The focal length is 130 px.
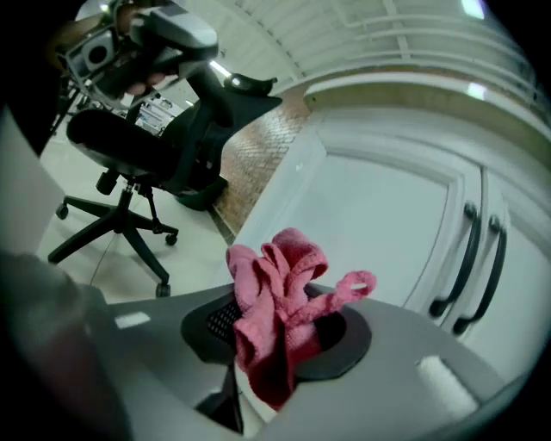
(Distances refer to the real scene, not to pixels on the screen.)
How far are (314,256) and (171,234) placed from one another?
32.89 inches

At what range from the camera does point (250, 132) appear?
1.936m

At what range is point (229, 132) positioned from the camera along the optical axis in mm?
483

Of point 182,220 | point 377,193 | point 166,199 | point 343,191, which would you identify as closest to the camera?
point 377,193

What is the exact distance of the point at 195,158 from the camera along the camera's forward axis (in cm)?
29.8

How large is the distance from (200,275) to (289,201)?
0.649m

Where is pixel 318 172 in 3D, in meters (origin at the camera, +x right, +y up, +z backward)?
(0.072, 0.075, -0.208)

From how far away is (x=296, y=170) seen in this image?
23.6 centimetres

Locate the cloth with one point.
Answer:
(274,293)

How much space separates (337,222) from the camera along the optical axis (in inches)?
6.46

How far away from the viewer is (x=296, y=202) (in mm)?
214

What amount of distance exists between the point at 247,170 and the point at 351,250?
4.923 feet

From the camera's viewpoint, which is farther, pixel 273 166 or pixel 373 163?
pixel 273 166

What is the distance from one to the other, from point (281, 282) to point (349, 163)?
19.4 cm

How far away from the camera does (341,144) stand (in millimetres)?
193

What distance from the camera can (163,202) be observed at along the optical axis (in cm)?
106.6

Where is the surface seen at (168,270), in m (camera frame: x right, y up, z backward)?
(-0.502, -0.248, -0.472)

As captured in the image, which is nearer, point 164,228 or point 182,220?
point 164,228
